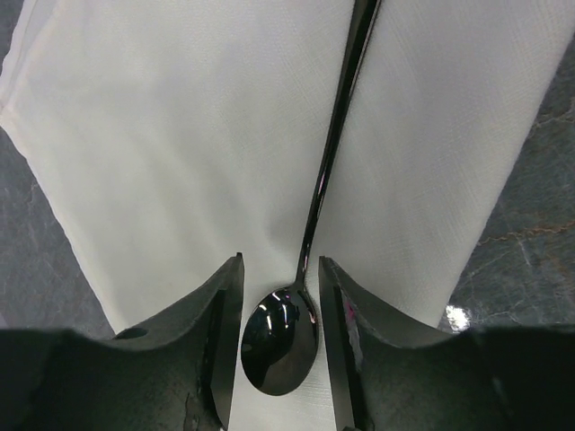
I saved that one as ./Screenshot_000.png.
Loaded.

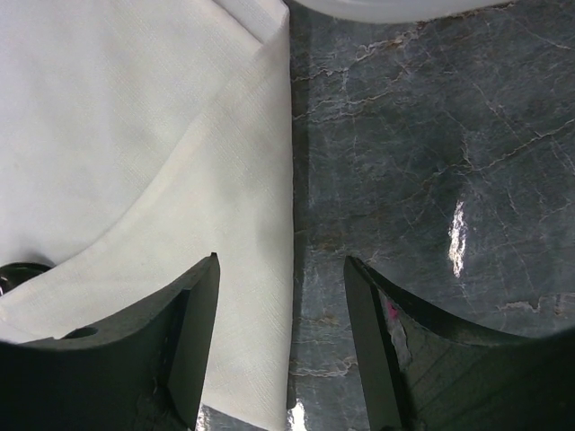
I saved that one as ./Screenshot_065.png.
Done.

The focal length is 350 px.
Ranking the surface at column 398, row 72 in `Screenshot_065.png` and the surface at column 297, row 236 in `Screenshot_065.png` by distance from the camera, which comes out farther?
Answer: the surface at column 297, row 236 in `Screenshot_065.png`
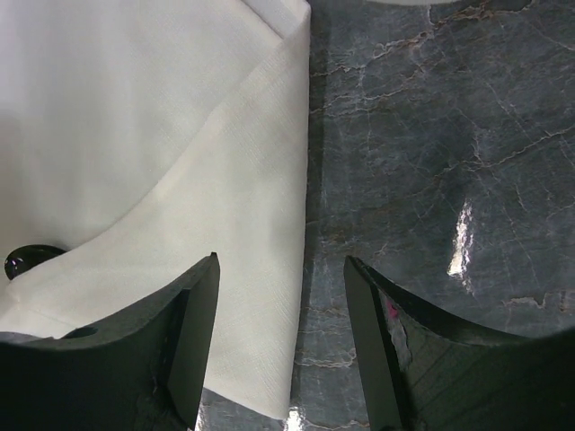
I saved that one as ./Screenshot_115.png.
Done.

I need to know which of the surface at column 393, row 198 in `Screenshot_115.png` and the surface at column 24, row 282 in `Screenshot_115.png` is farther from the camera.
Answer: the surface at column 24, row 282 in `Screenshot_115.png`
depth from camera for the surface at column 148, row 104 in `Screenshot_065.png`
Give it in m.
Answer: ~0.198 meters
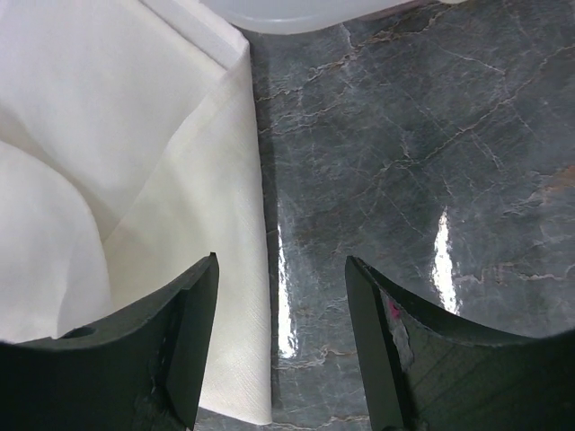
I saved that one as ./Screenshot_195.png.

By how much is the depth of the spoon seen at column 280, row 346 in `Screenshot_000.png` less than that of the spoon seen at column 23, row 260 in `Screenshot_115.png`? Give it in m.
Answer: 0.077 meters
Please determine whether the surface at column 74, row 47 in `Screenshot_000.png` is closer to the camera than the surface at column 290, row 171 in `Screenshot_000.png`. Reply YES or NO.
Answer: NO
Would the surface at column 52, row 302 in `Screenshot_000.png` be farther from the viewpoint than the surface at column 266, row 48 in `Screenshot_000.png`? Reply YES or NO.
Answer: YES
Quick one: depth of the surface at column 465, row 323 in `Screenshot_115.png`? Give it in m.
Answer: ~0.080 meters
